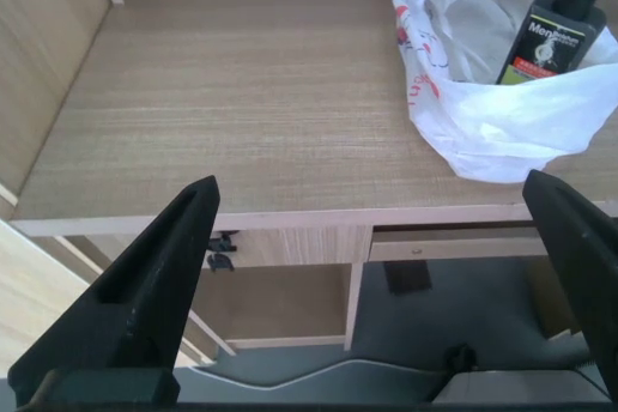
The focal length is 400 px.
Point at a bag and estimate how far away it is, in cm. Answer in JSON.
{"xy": [498, 128], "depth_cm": 30.8}
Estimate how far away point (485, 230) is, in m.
0.445
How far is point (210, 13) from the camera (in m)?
0.494
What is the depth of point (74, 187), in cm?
34.6
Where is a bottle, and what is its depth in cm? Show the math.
Position in the image: (563, 26)
Edge pixels: (525, 18), (586, 51)
Size in pixels = sqrt((586 - 525)^2 + (51 - 18)^2) = 69 px
True size: about 6.0 cm
Depth = focal length * true size / size in pixels = 400 * 6.0 / 69 = 34.8 cm
